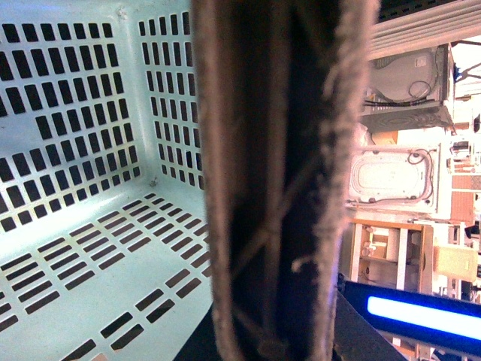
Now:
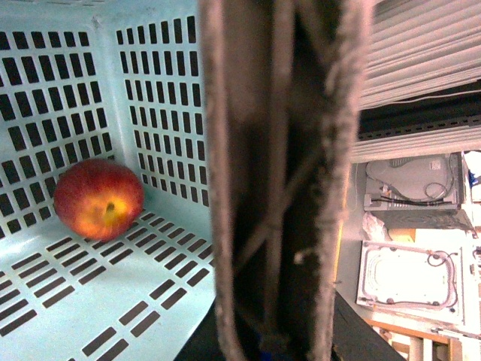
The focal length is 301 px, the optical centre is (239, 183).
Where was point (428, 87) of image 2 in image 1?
out of view
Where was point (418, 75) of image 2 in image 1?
out of view
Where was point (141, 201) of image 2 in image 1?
moved
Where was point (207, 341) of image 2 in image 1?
on the gripper
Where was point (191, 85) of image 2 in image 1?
out of view
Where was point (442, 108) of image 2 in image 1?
out of view
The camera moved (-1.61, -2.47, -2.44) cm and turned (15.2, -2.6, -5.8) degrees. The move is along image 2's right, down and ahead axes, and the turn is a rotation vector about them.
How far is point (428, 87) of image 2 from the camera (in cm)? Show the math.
Match in image 1: out of view, so can't triangulate
Depth by eye ≈ 67.8 cm
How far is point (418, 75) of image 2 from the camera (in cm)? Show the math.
Match in image 1: out of view, so can't triangulate
Depth by eye ≈ 67.0 cm
